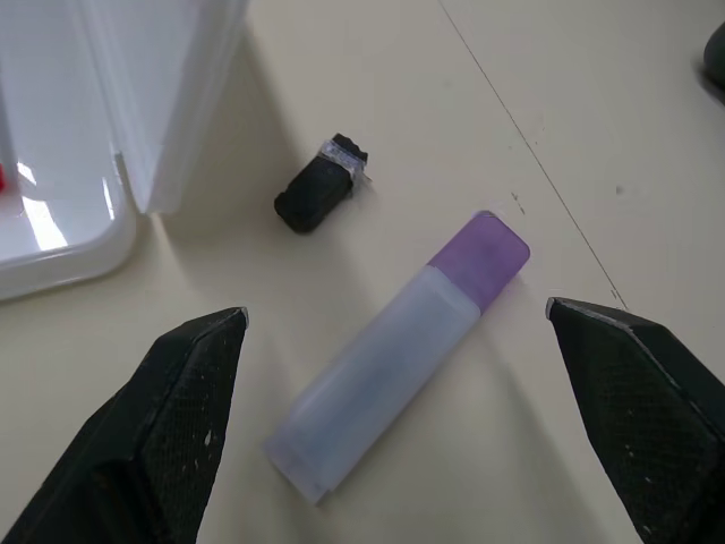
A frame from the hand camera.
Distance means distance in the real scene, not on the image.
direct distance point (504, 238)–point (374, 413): 81 millimetres
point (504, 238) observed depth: 166 millimetres
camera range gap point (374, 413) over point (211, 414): 52 millimetres
